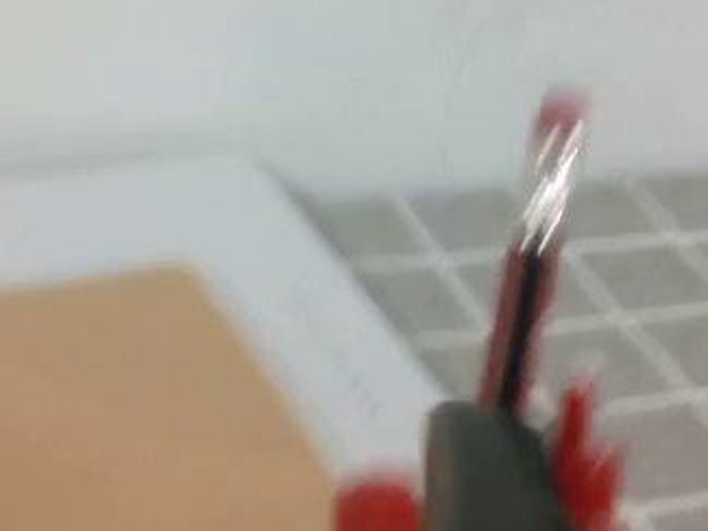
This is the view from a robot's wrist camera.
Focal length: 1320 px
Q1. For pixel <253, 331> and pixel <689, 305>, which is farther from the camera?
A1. Pixel <689, 305>

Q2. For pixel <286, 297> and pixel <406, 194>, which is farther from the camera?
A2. Pixel <406, 194>

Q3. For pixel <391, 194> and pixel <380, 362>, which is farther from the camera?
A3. Pixel <391, 194>

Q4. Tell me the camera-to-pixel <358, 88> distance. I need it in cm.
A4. Approximately 48.8 cm

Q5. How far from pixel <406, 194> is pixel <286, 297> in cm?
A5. Approximately 10.7 cm

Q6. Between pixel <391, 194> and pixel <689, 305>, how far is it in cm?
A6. Approximately 12.0 cm

